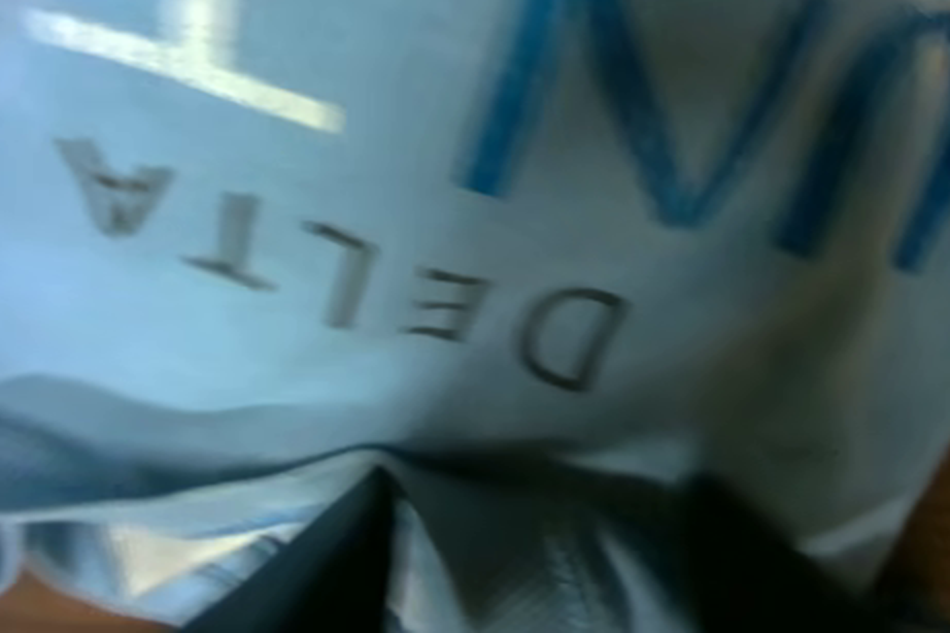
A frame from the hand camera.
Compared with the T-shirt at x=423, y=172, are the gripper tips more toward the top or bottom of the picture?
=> Bottom.
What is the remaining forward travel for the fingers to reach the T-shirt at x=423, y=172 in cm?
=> About 5.8 cm.
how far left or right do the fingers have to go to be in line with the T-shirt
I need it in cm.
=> 2.3 cm to the left.
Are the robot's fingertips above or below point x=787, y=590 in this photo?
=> Above.
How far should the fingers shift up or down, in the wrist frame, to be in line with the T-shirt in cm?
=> 3.1 cm up.
